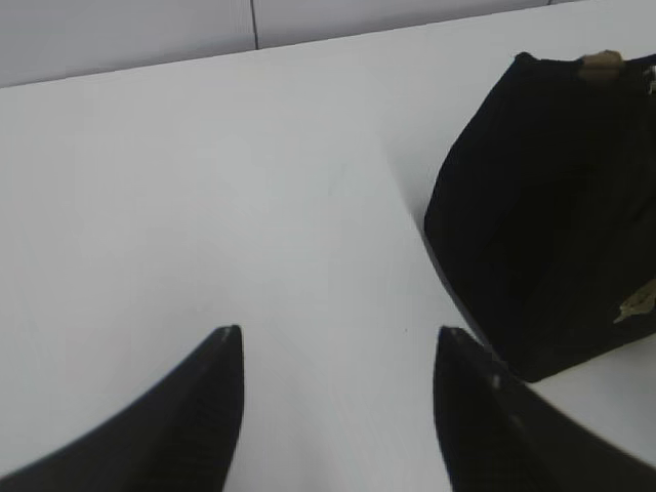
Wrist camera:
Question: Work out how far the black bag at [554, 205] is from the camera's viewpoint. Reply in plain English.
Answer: The black bag at [554, 205] sits about 252 mm away.

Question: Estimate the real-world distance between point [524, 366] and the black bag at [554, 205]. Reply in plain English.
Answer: Looks like 123 mm.

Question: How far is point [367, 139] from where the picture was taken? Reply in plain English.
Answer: 472 mm or so.

